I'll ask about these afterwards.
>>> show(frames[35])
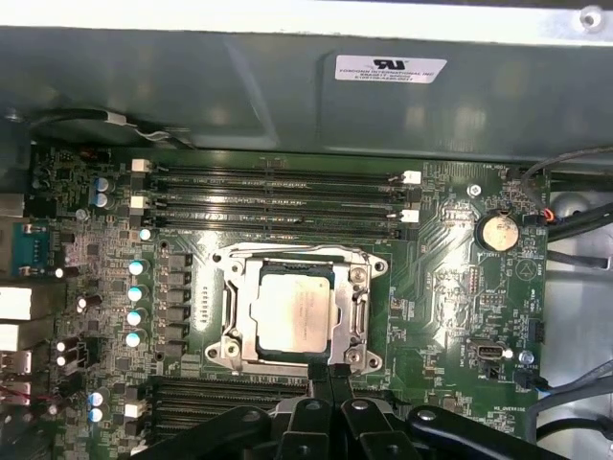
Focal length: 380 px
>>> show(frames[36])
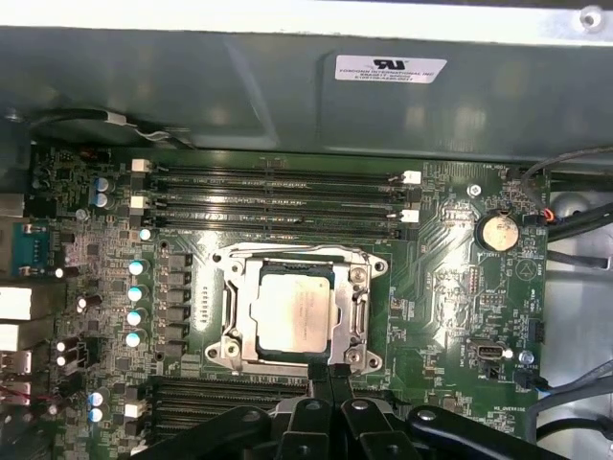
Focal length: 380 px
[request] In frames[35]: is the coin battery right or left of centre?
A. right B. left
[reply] A
